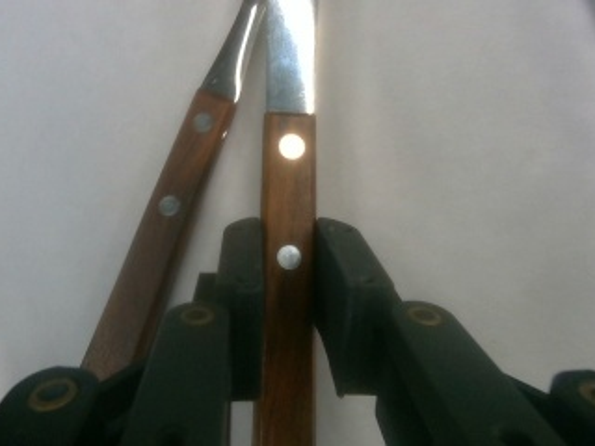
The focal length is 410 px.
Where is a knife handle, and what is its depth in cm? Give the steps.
Pixel: (125, 329)
Endpoints: (137, 228), (182, 246)
Apparent span = √((182 - 137)² + (246 - 228)²) = 48 px
Physical span ≈ 1.4 cm
Distance = focal length · physical span / apparent span = 410 · 1.4 / 48 = 12.0 cm
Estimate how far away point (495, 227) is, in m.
0.12
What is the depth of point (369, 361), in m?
0.07
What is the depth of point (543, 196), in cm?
12.3
